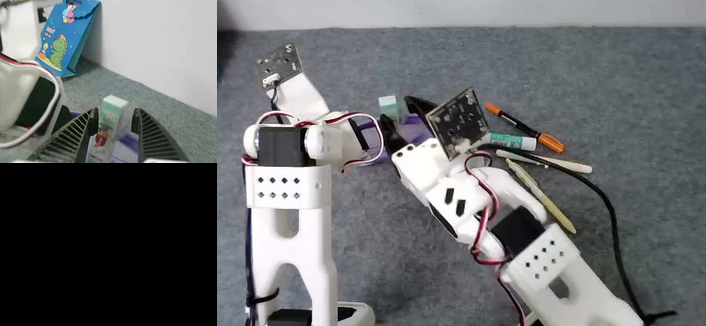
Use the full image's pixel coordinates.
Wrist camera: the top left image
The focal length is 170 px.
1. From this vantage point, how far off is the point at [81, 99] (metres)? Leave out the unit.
0.475
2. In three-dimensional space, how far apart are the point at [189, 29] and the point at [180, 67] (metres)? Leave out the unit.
0.097
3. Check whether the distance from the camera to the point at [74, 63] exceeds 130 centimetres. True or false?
False.
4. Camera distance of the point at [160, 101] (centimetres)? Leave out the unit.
46.3
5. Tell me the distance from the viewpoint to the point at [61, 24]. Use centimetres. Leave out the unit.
59.6
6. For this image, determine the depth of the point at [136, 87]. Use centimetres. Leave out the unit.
52.1
